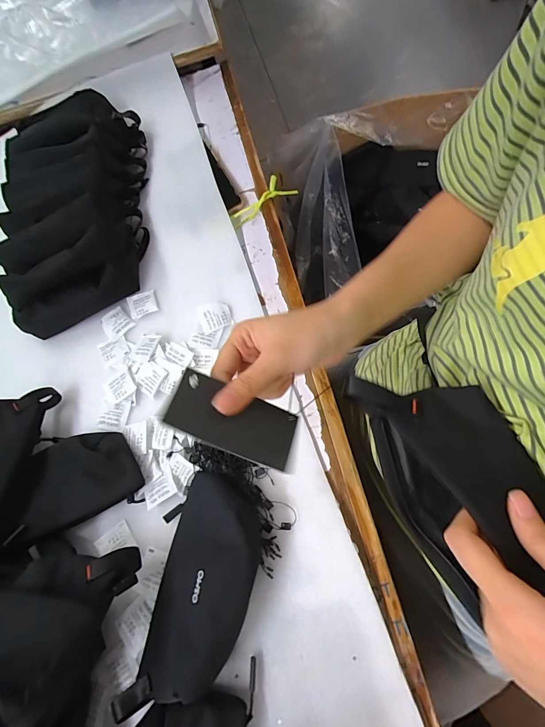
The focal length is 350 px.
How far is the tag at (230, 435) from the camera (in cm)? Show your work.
Edges: (172, 395), (291, 448)
Real span ≈ 8.8 cm
Apparent span = √((291 − 172)² + (448 − 395)²) = 130 px
Distance from the camera = focal length × real span / apparent span = 350 × 8.8 / 130 = 23.7 cm
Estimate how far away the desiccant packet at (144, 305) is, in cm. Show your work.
Edges: (128, 310), (157, 301)
Real span ≈ 4.2 cm
Apparent span = √((157 − 128)² + (310 − 301)²) = 30 px
Distance from the camera = focal length × real span / apparent span = 350 × 4.2 / 30 = 49.0 cm
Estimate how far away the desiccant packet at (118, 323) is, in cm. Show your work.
Edges: (105, 334), (127, 314)
Real span ≈ 4.2 cm
Apparent span = √((127 − 105)² + (334 − 314)²) = 30 px
Distance from the camera = focal length × real span / apparent span = 350 × 4.2 / 30 = 49.0 cm
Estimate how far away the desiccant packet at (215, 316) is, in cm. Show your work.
Edges: (198, 322), (231, 311)
Real span ≈ 4.5 cm
Apparent span = √((231 − 198)² + (322 − 311)²) = 35 px
Distance from the camera = focal length × real span / apparent span = 350 × 4.5 / 35 = 45.0 cm
